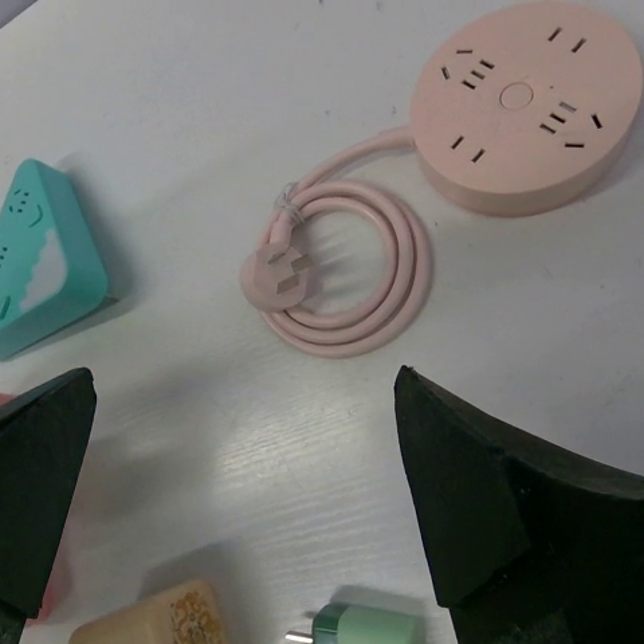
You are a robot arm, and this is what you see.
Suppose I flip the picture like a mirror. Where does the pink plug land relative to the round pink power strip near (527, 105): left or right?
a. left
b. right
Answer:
b
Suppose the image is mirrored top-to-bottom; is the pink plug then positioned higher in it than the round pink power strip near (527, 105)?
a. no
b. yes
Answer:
b
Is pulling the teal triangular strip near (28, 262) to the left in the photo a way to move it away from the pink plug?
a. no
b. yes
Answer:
b
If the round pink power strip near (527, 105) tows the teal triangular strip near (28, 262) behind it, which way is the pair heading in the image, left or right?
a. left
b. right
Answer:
b
